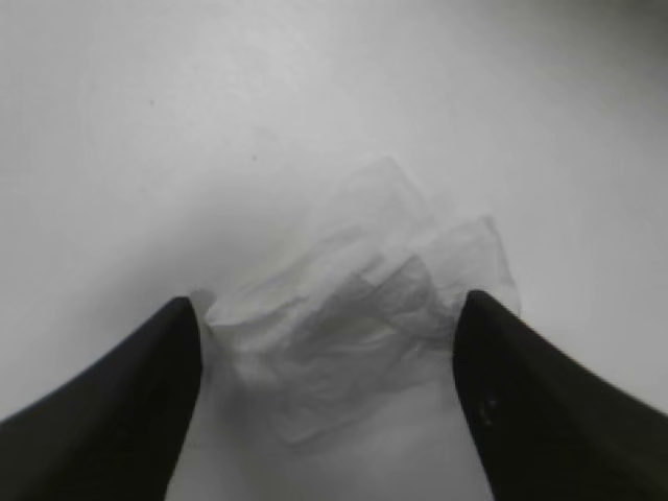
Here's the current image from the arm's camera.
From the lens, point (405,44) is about 12.0 centimeters away.
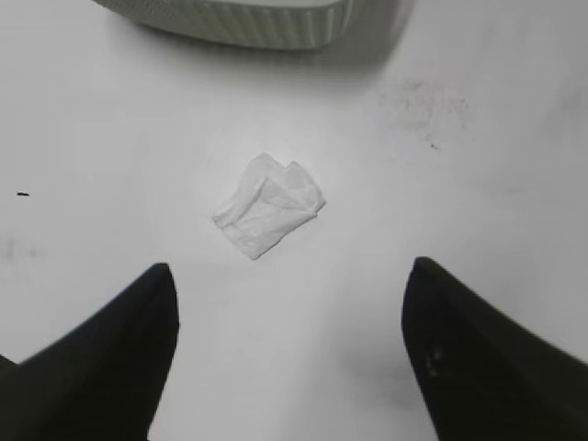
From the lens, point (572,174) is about 28.8 centimeters away.
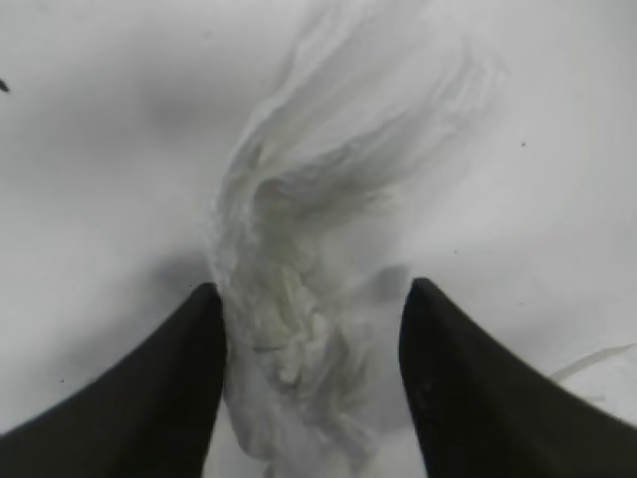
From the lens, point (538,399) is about 7.2 centimeters away.
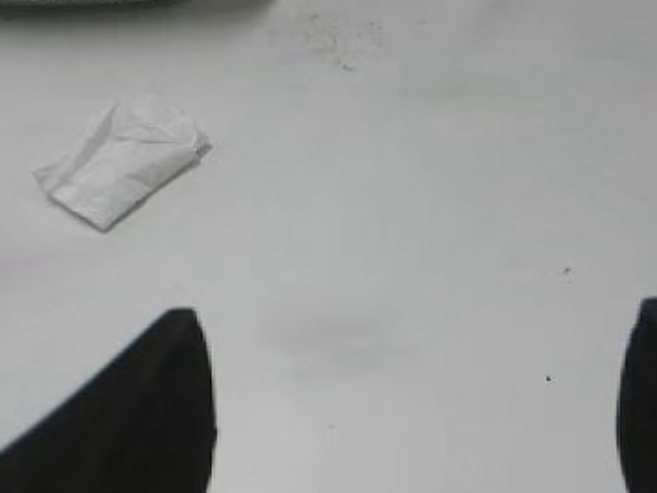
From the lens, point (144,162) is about 42.0 centimeters away.
